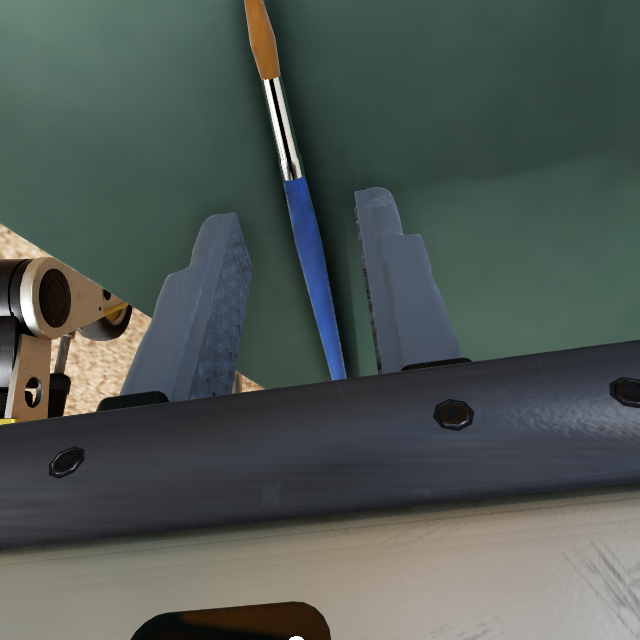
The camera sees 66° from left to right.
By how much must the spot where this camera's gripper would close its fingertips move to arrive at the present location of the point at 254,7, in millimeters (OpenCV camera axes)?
(-11, -55, -21)

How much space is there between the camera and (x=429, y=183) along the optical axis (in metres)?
0.170

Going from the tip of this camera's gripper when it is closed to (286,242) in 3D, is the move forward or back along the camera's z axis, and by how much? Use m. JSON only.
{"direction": "forward", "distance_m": 0.034}

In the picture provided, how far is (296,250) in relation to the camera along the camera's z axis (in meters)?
0.186

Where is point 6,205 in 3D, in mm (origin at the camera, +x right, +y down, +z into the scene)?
(-110, -40, 173)

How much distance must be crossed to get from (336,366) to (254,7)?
13.6cm

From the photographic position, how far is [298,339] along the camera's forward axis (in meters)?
0.214

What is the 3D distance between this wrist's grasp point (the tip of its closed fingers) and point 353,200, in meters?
0.033

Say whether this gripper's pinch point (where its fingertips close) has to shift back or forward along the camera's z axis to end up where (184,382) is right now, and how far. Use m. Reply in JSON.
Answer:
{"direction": "back", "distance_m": 0.058}

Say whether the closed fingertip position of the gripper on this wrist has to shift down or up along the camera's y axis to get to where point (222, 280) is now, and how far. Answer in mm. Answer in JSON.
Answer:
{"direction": "down", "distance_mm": 17}

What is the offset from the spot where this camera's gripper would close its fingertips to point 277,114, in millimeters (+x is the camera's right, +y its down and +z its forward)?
(-7, -34, -4)

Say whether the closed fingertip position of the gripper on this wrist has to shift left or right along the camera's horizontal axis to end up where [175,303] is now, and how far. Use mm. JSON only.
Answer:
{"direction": "left", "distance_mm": 27}

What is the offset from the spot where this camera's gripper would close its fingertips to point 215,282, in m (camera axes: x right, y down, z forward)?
(-0.019, 0.018, -0.033)

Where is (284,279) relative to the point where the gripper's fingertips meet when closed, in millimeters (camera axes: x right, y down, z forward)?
(-8, 11, 44)

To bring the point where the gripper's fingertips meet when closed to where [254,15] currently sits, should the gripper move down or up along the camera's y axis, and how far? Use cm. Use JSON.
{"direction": "up", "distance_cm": 5.3}

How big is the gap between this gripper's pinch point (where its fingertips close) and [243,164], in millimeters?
35

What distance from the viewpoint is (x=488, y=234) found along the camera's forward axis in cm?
18.3

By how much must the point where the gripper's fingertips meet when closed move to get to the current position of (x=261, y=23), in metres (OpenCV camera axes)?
(-0.010, -0.052, -0.019)
